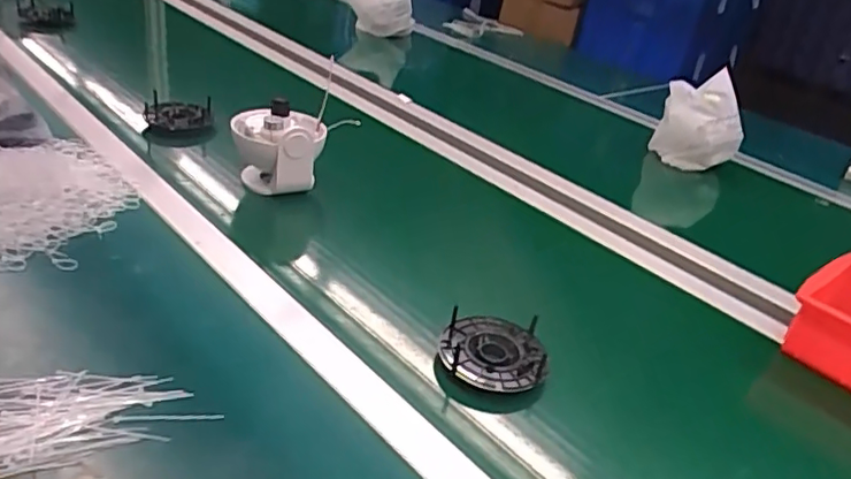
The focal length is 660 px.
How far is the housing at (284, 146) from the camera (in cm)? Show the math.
Edge pixels: (231, 134), (327, 134)
True span ~ 12.6 cm
Apparent span = 327 - 231 = 96 px
Depth = focal length * true span / apparent span = 660 * 12.6 / 96 = 86.6 cm
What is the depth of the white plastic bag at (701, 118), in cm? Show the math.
Edge pixels: (722, 68), (722, 163)
True span ~ 16.4 cm
Apparent span = 163 - 68 = 95 px
Depth = focal length * true span / apparent span = 660 * 16.4 / 95 = 113.9 cm
